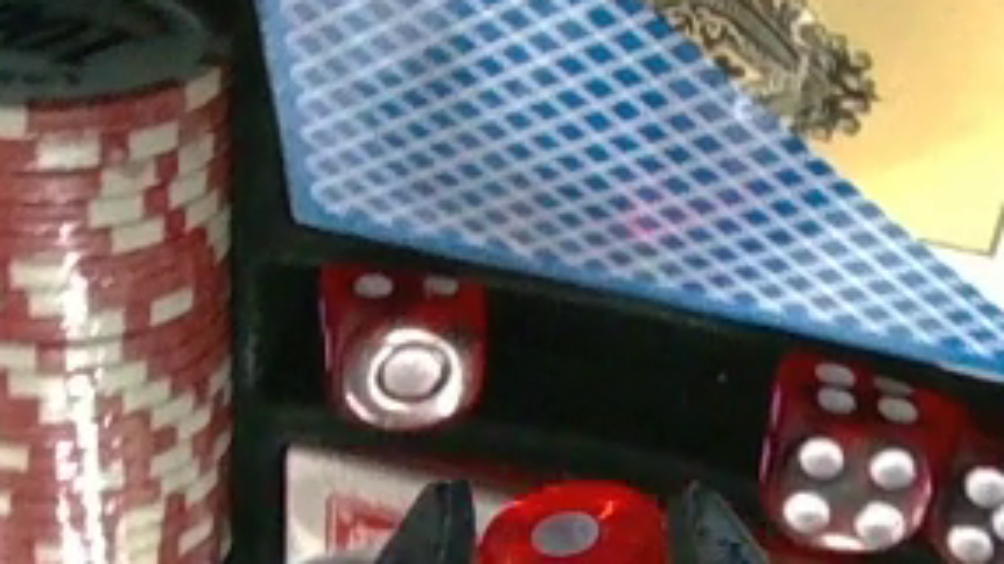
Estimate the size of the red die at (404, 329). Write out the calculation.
Physical size: about 1.8 cm
Edge pixels: (404, 271), (404, 429)
Apparent size = 429 - 271 = 158 px
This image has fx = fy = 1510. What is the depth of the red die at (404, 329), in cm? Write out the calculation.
Depth = focal length * physical size / apparent size = 1510 * 1.8 / 158 = 17.2 cm
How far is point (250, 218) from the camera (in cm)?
16.7
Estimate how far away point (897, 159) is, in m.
0.134
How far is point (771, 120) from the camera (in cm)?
13.5
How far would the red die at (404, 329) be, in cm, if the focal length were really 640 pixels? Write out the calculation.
Depth = focal length * physical size / apparent size = 640 * 1.8 / 158 = 7.3 cm
